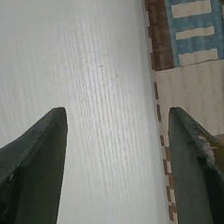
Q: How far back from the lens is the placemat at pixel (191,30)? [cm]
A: 27.5 cm.
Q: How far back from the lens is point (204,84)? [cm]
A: 28.8 cm.
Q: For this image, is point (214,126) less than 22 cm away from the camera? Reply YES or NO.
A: NO.
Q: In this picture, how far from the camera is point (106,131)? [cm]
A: 31.0 cm.
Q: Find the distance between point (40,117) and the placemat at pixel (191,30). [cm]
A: 14.3 cm.
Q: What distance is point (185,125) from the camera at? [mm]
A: 120 mm.
